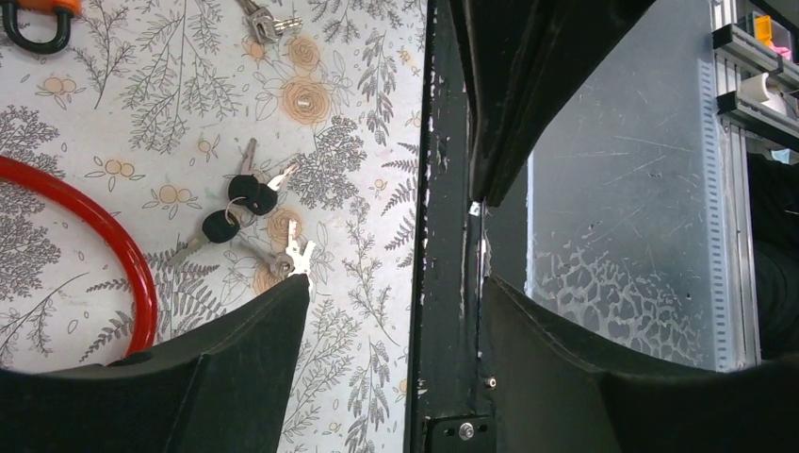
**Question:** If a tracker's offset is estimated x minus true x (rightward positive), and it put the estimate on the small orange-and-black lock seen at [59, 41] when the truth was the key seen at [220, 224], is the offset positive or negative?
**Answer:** negative

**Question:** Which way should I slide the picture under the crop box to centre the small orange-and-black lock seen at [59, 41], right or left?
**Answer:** right

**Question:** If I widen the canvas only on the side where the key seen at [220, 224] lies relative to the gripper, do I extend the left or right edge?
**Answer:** left

